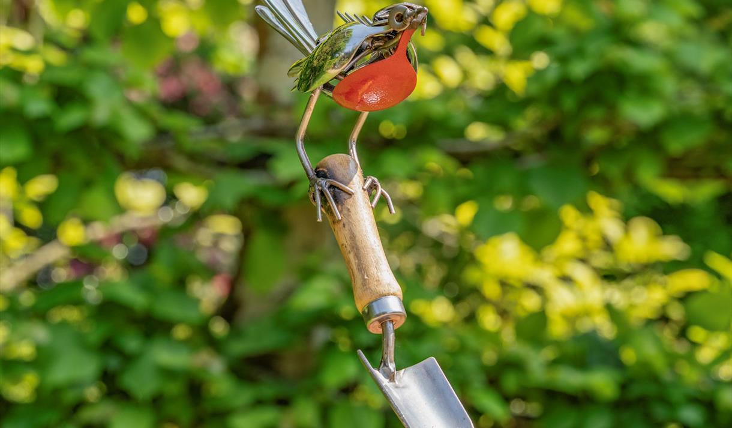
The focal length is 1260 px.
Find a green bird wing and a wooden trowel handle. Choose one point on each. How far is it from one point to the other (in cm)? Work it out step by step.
Green bird wing: pixel (332, 55), depth ≈ 81.6 cm
Wooden trowel handle: pixel (358, 233), depth ≈ 83.9 cm
Gap across the image ≈ 11.7 cm
Depth gap = 83.9 - 81.6 = 2.3 cm
Straight-line distance = sqrt(gap across the image^2 + depth gap^2) = sqrt(11.7^2 + 2.3^2) = 11.9 cm
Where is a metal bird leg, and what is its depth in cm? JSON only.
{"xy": [308, 165], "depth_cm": 84.7}
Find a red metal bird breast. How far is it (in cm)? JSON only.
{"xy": [379, 82], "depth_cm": 83.9}
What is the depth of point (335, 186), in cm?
84.9
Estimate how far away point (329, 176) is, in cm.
85.6
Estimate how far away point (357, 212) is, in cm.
84.6
